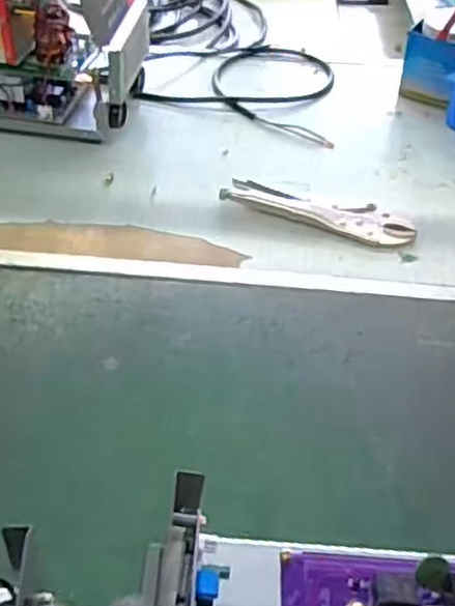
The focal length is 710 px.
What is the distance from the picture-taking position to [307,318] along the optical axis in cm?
69.5

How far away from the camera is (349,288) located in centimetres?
72.9

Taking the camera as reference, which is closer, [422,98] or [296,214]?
[296,214]

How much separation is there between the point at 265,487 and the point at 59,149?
0.522m

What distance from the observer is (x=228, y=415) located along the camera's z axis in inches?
24.41

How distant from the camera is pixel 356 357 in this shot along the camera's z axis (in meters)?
0.669

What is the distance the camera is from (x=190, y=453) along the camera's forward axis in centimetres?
59.3

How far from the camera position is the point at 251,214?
2.637 feet

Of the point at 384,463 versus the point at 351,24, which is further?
the point at 351,24

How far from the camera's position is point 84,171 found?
33.61 inches

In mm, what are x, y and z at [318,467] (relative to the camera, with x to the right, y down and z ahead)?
(71, 129, 588)

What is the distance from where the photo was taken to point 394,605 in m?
0.353

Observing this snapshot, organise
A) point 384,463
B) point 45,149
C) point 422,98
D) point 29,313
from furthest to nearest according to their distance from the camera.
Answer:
point 422,98 > point 45,149 > point 29,313 > point 384,463

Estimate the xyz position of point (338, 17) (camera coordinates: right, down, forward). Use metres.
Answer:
(0.232, -0.595, 1.444)

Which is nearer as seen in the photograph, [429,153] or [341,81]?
[429,153]

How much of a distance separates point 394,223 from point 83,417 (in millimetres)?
397

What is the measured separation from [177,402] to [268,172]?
0.362 m

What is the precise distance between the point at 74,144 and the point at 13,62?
0.126 m

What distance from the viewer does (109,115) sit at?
879 mm

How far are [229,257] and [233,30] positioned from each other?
2.499 feet

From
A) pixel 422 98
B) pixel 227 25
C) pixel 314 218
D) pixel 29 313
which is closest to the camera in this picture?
pixel 29 313

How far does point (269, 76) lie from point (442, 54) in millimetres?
245

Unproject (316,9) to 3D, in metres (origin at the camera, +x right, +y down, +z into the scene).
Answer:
(0.188, -0.614, 1.450)
